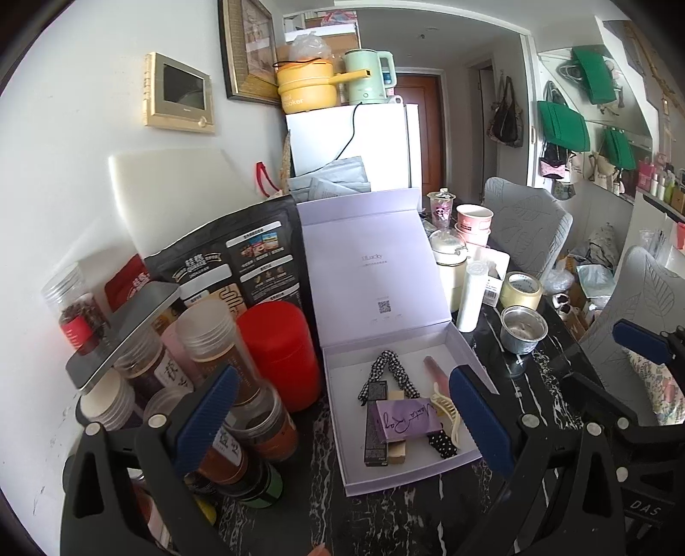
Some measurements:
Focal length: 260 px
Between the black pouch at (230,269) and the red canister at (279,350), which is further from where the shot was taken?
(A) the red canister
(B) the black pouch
B
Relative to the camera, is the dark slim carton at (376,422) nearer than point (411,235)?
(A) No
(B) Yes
B
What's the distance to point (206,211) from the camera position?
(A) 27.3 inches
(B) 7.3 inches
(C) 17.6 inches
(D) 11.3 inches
C
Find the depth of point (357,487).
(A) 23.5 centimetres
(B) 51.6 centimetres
A
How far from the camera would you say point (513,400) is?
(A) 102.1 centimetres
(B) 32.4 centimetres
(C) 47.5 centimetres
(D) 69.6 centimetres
B
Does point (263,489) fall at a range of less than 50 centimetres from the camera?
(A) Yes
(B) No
A
